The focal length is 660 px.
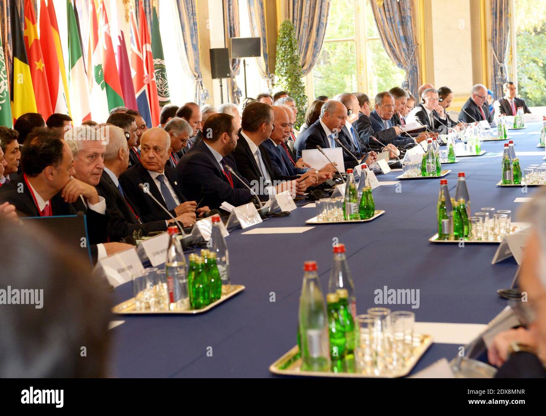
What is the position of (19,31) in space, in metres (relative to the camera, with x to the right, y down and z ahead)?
(-2.39, -1.66, 6.19)

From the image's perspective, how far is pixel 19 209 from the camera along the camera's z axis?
2.77 m

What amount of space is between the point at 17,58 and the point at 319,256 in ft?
15.4

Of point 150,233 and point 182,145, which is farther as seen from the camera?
point 182,145

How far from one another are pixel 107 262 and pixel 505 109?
1019 cm

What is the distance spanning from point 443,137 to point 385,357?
6.69 meters

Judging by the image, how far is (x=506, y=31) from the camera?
12.1 m

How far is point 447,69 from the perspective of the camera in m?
12.2

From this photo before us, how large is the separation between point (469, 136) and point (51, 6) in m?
4.35

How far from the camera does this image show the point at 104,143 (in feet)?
11.4

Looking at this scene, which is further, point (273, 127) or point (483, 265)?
point (273, 127)

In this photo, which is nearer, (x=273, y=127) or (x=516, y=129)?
(x=273, y=127)

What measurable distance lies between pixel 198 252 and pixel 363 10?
428 inches

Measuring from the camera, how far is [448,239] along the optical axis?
8.84ft

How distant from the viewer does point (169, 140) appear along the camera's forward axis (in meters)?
3.96

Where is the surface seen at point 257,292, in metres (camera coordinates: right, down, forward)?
(-0.05, 0.27, 2.11)

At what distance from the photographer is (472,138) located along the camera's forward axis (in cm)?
640

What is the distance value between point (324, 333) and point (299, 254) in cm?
130

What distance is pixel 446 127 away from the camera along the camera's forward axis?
900 centimetres

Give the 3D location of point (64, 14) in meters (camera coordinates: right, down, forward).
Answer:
(-2.35, -2.18, 7.41)

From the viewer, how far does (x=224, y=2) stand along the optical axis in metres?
10.7
